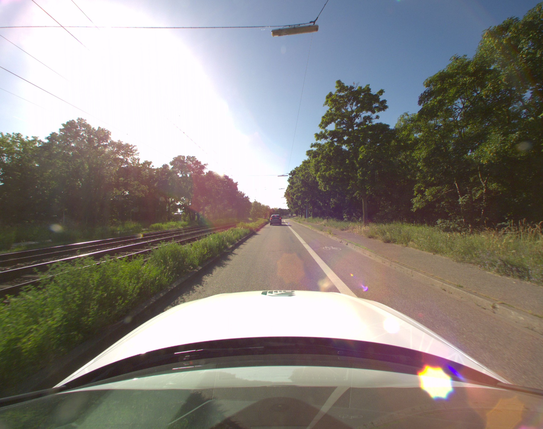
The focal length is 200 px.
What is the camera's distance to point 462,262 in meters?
5.82

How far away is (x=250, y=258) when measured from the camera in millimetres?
7061

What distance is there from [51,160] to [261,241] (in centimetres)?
3135

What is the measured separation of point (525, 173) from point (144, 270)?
1301cm

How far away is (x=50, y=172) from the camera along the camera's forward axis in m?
27.5

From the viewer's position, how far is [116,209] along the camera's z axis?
1394 inches

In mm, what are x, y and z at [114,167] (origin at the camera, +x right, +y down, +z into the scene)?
(-22696, -6323, 28654)

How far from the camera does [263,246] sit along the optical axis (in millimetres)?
9572

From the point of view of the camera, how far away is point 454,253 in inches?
248

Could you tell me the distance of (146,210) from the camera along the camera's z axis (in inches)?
1407

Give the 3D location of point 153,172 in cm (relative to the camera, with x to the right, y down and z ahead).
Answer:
(-2538, -840, 4224)

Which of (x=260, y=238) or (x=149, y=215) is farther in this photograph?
(x=149, y=215)

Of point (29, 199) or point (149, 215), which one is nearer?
point (29, 199)

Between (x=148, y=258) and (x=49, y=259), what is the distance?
4.17m

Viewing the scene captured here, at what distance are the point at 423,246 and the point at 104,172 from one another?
3243cm

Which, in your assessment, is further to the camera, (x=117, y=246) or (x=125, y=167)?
(x=125, y=167)

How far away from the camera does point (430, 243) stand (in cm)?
751

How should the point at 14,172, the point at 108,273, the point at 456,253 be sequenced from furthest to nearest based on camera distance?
the point at 14,172, the point at 456,253, the point at 108,273

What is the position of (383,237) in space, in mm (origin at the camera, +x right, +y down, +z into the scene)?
(5401, 1208, 10101)

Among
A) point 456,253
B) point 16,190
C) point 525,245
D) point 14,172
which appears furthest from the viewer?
point 14,172

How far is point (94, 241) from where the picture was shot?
10669mm

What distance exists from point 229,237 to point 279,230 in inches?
364

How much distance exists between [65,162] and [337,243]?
3512 cm
